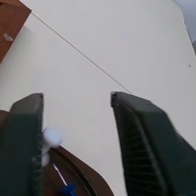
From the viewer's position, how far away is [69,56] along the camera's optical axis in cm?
23.0

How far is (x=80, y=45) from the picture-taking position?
0.828 ft

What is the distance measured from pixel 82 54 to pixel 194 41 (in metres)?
0.50

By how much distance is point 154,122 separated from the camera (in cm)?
7.6

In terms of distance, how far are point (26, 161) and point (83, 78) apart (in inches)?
6.55

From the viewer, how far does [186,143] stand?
0.07 m

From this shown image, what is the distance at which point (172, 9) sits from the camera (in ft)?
1.90

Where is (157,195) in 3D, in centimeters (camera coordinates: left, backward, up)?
(-1.2, -6.7, -2.0)

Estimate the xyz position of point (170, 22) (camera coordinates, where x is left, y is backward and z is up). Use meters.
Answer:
(-0.115, -0.512, 0.122)

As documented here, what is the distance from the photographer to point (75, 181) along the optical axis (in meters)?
0.15

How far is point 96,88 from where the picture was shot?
23.5 cm

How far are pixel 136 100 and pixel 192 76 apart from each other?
1.162ft

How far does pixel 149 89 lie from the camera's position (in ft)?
1.00

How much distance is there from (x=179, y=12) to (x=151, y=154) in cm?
58.6

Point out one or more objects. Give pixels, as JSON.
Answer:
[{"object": "white pushpin", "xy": [50, 138]}]
